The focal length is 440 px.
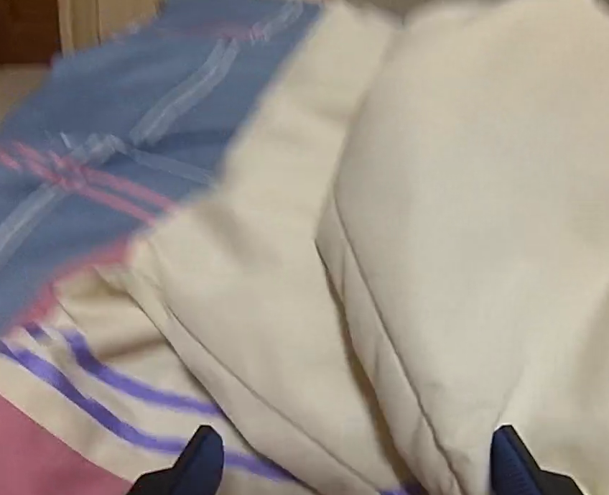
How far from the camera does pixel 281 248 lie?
0.165 metres

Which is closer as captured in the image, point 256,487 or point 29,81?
point 256,487

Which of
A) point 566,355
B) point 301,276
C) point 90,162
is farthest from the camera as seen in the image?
point 90,162

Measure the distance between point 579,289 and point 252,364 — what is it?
109mm

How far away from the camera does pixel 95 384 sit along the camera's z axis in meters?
0.163

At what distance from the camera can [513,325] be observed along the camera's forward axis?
10.9cm

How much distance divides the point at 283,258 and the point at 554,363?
0.099 metres

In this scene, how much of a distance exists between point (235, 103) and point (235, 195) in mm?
200

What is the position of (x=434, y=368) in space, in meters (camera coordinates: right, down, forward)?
(0.033, 0.030, 0.105)

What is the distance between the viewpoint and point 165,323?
6.49 inches

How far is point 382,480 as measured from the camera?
0.418 feet

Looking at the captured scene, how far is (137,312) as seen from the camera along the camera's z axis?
18.1cm

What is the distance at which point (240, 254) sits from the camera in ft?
0.547

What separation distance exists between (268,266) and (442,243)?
0.067 m

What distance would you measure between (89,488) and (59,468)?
15 millimetres

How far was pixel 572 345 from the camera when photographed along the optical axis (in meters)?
0.104

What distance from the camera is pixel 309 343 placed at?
0.146m

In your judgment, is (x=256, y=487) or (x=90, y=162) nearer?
(x=256, y=487)

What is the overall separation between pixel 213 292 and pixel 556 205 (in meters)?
0.122

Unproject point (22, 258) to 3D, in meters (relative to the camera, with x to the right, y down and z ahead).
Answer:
(-0.167, 0.000, 0.222)

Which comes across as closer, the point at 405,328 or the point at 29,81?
the point at 405,328

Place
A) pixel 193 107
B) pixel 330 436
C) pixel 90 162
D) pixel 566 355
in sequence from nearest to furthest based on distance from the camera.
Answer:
1. pixel 566 355
2. pixel 330 436
3. pixel 90 162
4. pixel 193 107

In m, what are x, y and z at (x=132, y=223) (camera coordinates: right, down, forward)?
(-0.102, -0.017, 0.247)
